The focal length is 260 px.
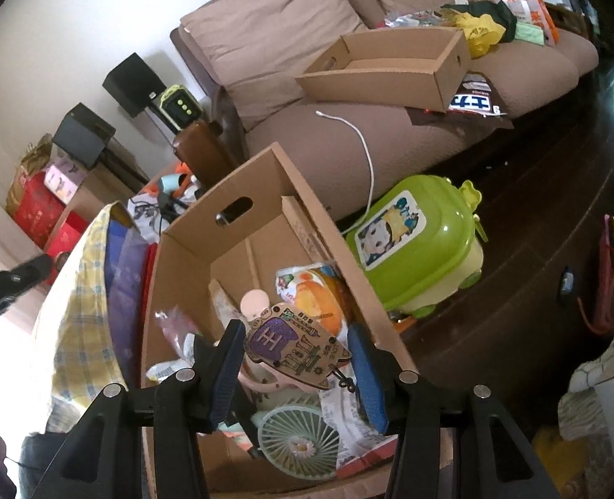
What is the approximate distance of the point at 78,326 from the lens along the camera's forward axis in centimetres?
19.3

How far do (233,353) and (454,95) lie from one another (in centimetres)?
55.2

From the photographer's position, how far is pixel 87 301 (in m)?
0.223

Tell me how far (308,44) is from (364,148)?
0.476 meters

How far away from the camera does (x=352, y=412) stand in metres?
0.142

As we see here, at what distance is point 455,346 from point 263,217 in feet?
1.761

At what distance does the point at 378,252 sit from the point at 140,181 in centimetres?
96.4

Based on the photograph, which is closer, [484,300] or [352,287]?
[352,287]

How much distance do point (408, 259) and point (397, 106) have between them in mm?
303

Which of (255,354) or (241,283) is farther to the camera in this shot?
(241,283)

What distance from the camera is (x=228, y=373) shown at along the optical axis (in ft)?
0.270

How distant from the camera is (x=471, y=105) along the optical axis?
1.223 feet

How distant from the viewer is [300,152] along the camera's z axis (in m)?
0.489

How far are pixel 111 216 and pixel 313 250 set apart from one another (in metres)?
0.361

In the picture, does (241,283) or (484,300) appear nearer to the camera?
(241,283)

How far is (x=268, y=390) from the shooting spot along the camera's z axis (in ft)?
0.714

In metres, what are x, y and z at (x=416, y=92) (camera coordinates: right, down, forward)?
(0.200, -0.285, 0.374)

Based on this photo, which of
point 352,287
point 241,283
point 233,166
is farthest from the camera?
point 233,166

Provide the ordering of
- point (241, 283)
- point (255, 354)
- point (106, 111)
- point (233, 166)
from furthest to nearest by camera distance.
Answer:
point (106, 111) > point (233, 166) > point (241, 283) > point (255, 354)

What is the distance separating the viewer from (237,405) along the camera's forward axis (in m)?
0.218

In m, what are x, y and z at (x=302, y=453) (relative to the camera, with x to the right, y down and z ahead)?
(-0.002, 0.168, 0.164)

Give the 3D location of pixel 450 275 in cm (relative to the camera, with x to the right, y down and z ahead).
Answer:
(24.1, 4.2, 38.6)

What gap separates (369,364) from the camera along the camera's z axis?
84 millimetres
